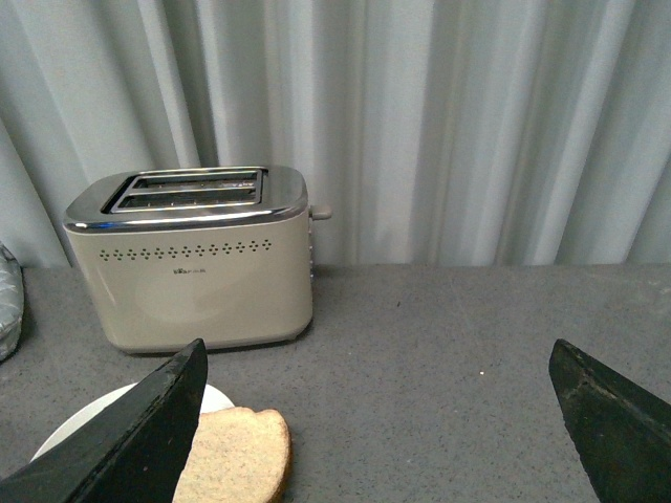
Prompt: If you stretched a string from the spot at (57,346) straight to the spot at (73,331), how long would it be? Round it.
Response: Approximately 3 centimetres

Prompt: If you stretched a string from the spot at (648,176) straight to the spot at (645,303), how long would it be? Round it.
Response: Approximately 19 centimetres

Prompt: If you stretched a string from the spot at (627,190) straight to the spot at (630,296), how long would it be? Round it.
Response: Approximately 16 centimetres

